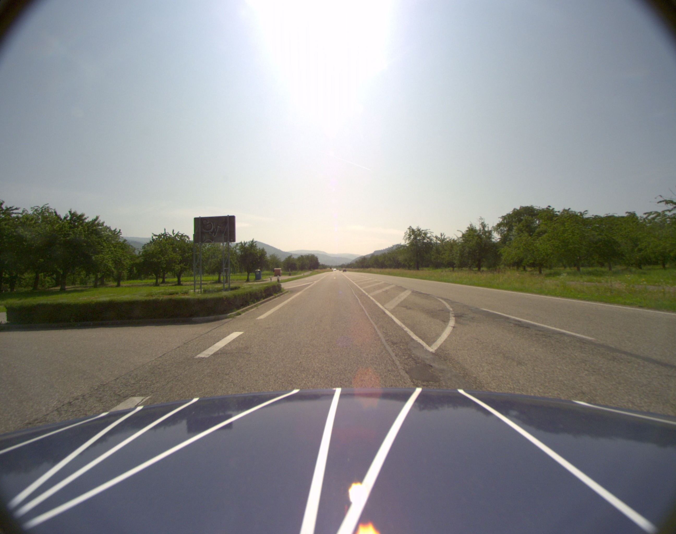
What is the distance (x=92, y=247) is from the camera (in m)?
23.6

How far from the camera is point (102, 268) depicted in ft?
80.6

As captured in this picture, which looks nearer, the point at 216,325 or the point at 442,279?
the point at 216,325

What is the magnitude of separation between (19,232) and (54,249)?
8.15ft

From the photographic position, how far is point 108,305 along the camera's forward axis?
753 centimetres

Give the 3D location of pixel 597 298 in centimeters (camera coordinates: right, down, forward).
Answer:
(1039, 117, 954)

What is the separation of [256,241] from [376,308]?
4169 cm

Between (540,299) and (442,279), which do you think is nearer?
(540,299)

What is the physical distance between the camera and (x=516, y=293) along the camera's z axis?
1233 cm

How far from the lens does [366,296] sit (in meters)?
13.5

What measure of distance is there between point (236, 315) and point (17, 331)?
21.2 feet

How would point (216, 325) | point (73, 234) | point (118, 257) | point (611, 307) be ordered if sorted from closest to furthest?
point (216, 325) < point (611, 307) < point (73, 234) < point (118, 257)

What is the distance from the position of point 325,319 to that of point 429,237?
48884mm

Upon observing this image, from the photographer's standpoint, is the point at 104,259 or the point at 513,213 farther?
the point at 513,213

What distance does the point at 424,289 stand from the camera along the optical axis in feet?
52.7

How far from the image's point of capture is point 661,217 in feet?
49.4

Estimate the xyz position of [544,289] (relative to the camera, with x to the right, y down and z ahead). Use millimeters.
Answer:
(11429, 1115, 13204)

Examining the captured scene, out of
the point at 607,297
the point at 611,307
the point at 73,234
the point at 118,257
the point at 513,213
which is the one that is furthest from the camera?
the point at 513,213

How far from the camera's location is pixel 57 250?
2178 cm

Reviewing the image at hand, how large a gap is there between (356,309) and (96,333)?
27.2 feet

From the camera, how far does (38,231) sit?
68.1 feet

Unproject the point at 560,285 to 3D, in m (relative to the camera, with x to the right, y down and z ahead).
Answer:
(13.39, 0.93, 14.34)

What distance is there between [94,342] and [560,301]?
15781 millimetres
